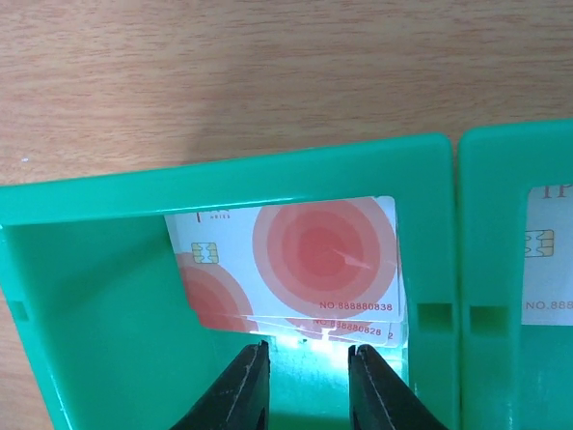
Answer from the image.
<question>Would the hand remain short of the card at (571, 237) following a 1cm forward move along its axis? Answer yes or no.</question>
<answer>Yes</answer>
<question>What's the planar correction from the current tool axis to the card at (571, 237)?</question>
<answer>7.9cm to the right and 2.0cm up</answer>
